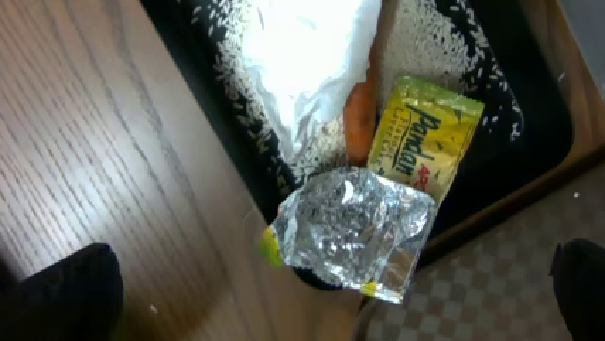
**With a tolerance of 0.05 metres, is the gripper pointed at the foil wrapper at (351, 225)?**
no

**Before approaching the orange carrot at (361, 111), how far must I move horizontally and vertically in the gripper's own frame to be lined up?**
right: 1.7 centimetres; down: 5.2 centimetres

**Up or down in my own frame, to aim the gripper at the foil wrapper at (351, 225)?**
down

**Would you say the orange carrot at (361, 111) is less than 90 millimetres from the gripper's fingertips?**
no

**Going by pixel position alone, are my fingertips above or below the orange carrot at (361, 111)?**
below

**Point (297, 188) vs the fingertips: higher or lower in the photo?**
higher

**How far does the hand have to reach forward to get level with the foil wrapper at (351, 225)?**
13.2 centimetres

